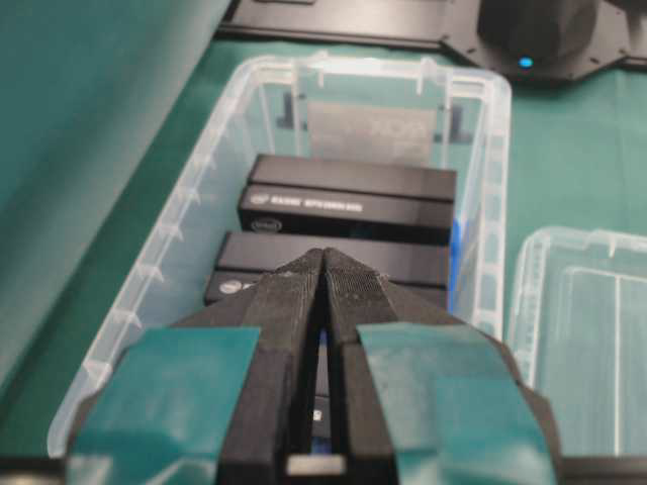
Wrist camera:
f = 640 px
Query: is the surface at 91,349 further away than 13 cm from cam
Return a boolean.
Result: true
